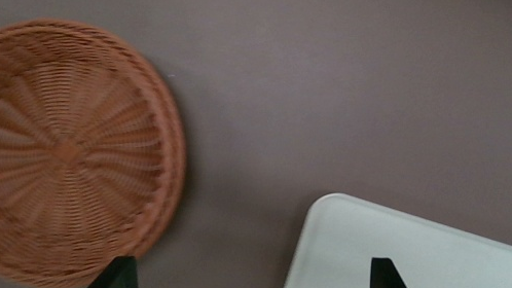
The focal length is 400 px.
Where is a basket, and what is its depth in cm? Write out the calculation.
Position in the image: (70, 145)
Opposite edges: (69, 22), (69, 286)
Span in the image = 286 - 22 = 264 px
Real span: about 28.8 cm
Distance = focal length * real span / span in the image = 400 * 28.8 / 264 = 43.6 cm
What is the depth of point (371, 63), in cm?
48.2
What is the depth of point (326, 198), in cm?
48.0
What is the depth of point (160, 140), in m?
0.469
